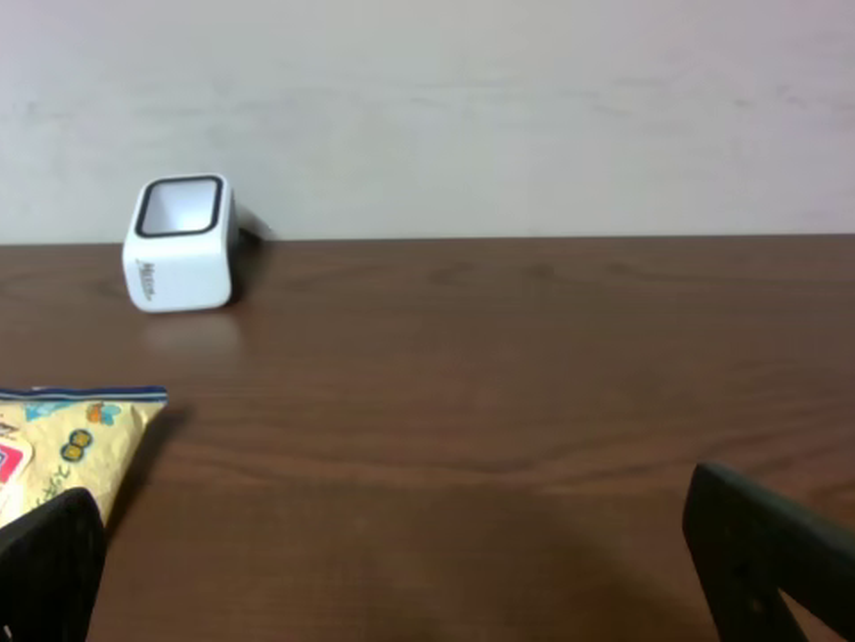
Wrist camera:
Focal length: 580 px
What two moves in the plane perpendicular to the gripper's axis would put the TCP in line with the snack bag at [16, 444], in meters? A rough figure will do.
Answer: left by 0.20 meters and down by 0.12 meters
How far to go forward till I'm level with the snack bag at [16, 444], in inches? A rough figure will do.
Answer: 7 inches
